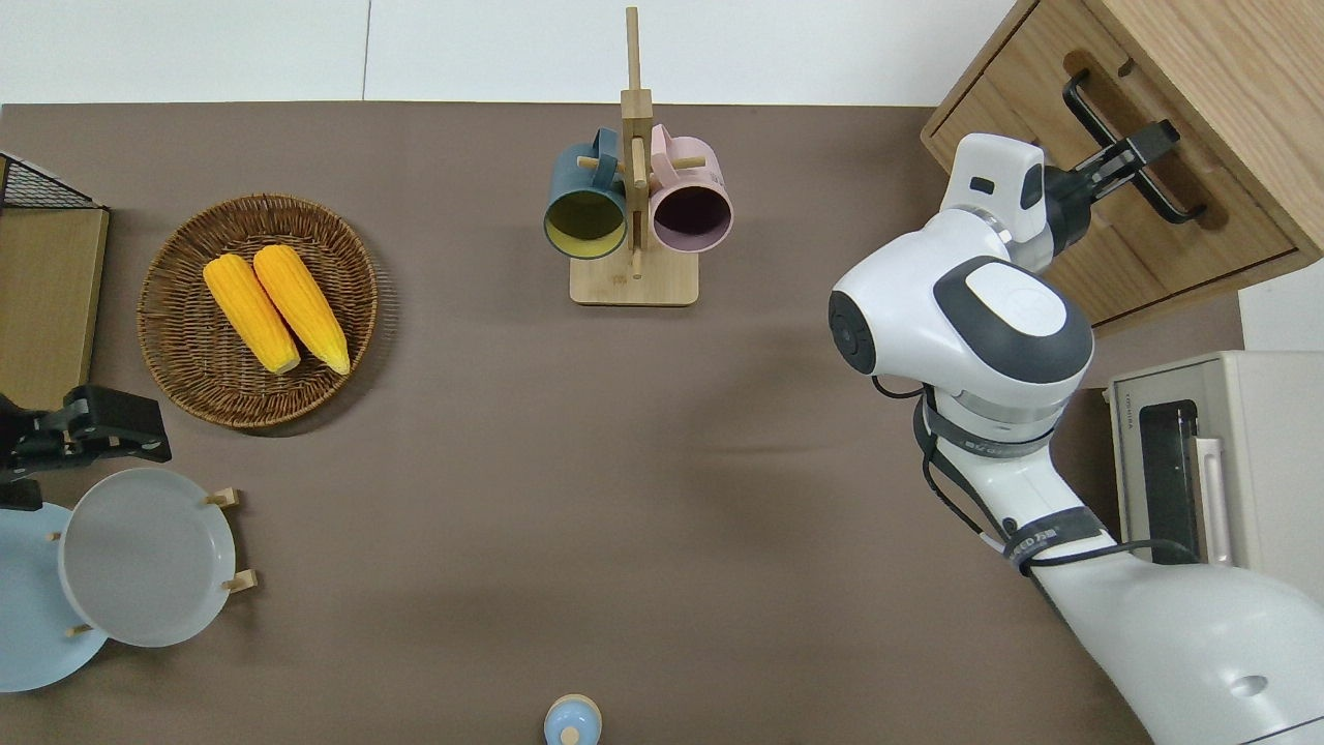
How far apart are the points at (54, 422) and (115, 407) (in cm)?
3.1
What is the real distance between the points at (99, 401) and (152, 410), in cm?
4.3
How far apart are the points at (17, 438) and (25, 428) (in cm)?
0.8
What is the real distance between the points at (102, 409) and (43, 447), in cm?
3.9
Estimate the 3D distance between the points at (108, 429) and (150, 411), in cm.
3.9
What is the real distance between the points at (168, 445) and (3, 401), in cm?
11.4
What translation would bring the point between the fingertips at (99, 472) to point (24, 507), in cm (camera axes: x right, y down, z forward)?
-3.5, 2.1, -2.2
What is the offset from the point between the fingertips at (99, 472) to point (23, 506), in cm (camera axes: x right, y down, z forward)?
-3.5, 2.0, -2.2
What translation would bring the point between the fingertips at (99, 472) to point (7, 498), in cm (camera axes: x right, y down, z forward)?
-3.7, 1.3, -3.2
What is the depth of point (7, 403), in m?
0.410
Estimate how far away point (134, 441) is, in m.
0.478
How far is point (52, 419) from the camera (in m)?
0.428
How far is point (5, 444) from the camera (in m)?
0.400
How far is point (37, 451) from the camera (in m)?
0.431
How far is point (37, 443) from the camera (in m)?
0.424
